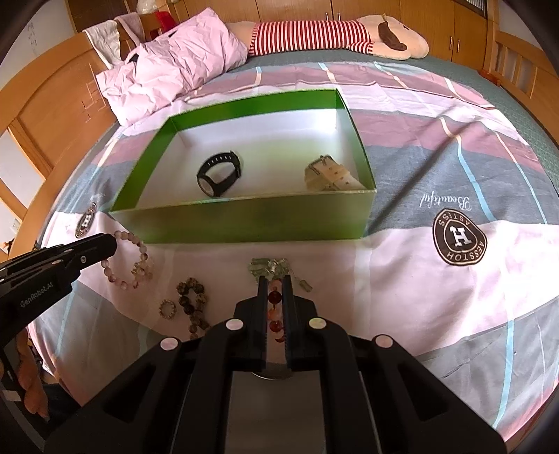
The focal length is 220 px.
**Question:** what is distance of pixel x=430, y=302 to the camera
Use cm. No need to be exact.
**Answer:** approximately 16 cm

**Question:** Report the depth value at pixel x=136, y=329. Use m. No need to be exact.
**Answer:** approximately 0.19 m

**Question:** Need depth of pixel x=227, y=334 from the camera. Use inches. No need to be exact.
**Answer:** approximately 3 in

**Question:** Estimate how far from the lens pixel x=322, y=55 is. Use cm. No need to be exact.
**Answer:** approximately 64 cm

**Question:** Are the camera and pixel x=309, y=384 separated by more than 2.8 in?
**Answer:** yes

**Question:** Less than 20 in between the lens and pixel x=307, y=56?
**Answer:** no

